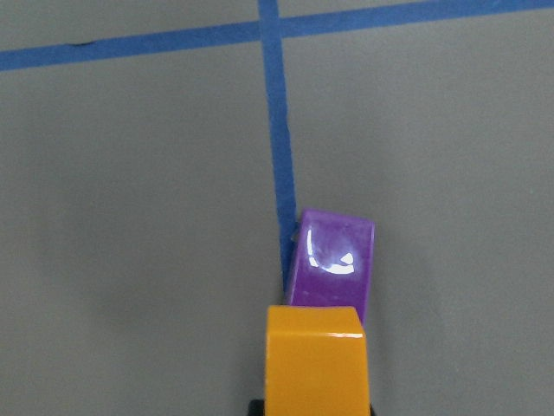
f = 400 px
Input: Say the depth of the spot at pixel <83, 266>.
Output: 20.1 centimetres
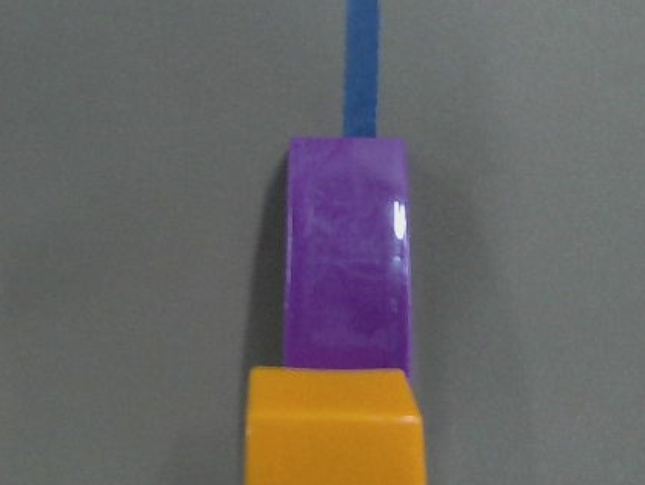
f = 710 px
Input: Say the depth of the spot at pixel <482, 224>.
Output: 20.9 centimetres
